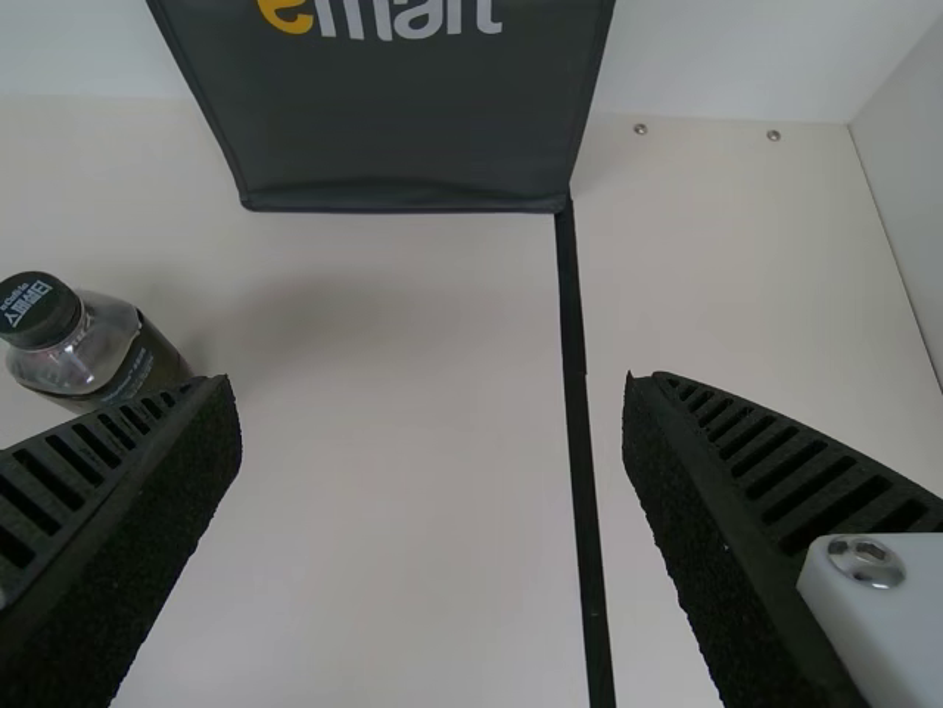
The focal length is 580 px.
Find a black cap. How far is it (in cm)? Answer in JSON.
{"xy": [40, 309], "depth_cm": 29.5}
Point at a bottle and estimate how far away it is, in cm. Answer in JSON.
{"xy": [83, 347], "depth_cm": 31.8}
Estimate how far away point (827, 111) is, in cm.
59.4
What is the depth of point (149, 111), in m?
0.569
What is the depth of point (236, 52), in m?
0.378
